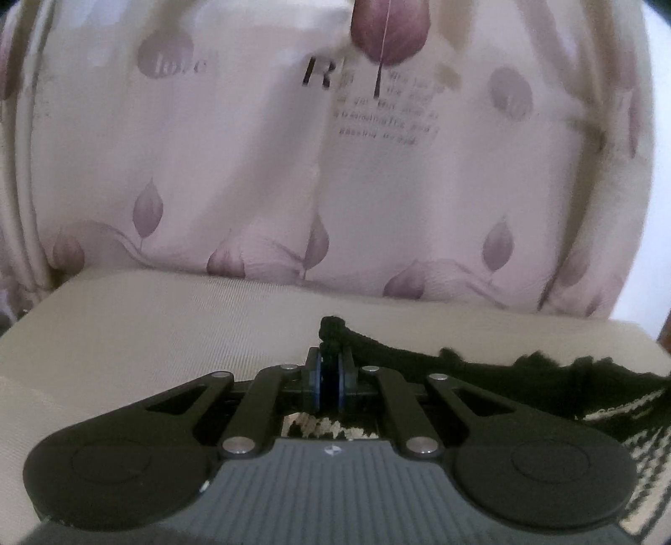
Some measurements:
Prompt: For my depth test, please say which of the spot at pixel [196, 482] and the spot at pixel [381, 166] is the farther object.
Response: spot at pixel [381, 166]

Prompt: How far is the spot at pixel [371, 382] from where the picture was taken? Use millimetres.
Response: 100

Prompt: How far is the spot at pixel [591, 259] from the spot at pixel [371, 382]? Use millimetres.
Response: 526

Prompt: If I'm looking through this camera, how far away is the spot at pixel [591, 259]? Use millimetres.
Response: 400

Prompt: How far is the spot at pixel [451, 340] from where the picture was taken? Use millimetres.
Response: 361

